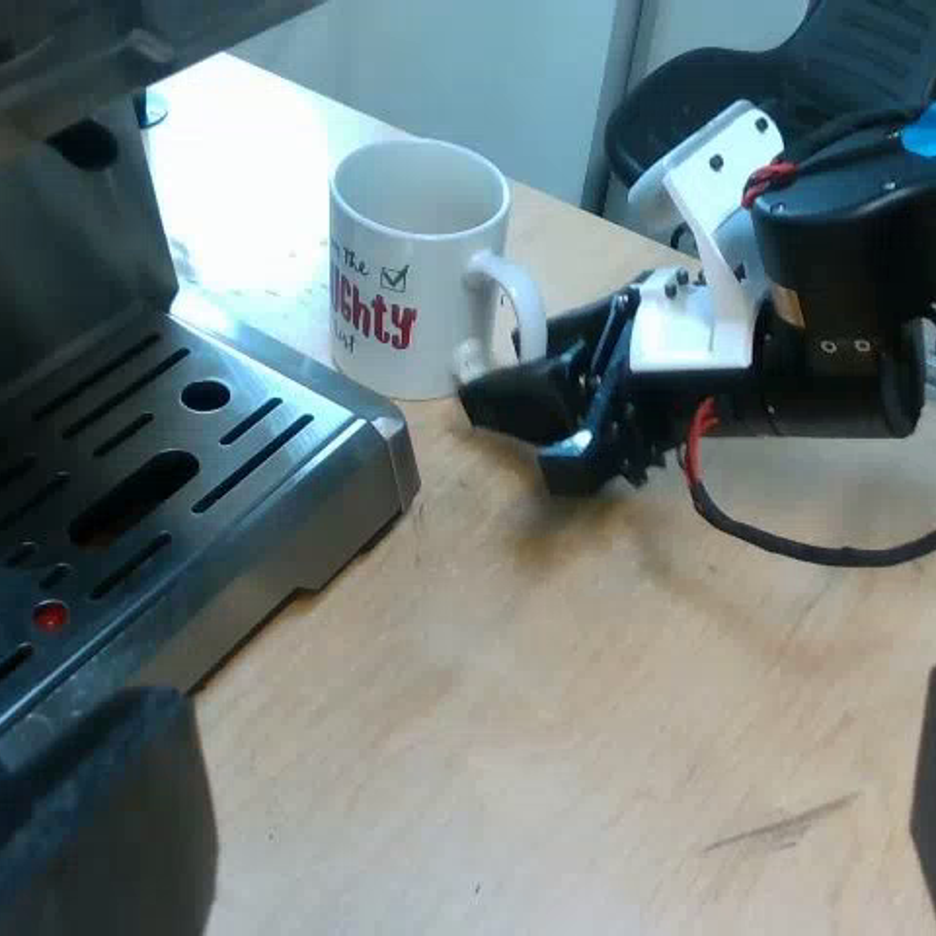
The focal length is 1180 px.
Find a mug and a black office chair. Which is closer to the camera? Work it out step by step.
Mug: pixel (402, 264), depth: about 50.7 cm
Black office chair: pixel (681, 98), depth: about 131.0 cm
Compare the depths: 50.7 < 131.0
Answer: mug
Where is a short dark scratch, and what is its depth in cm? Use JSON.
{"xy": [779, 827], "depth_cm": 43.0}
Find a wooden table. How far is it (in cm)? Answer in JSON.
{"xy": [632, 722], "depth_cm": 45.3}
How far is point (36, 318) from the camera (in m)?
0.449
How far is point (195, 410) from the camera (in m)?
0.476
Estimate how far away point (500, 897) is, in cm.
39.8
